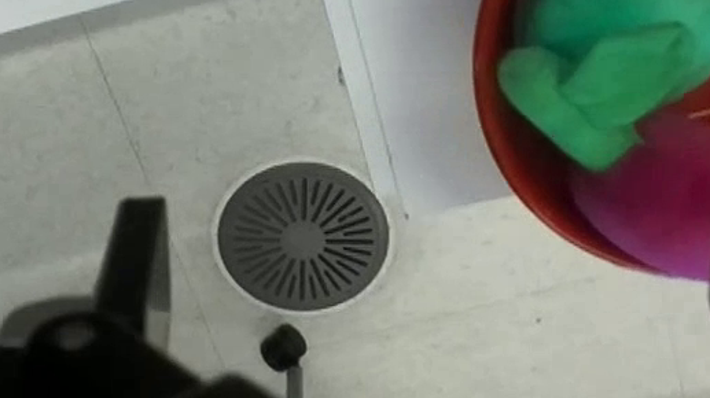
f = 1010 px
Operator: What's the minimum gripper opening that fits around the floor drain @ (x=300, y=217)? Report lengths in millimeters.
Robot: Looks like 231 millimeters.
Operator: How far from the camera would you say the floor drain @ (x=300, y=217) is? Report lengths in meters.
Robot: About 1.339 meters.
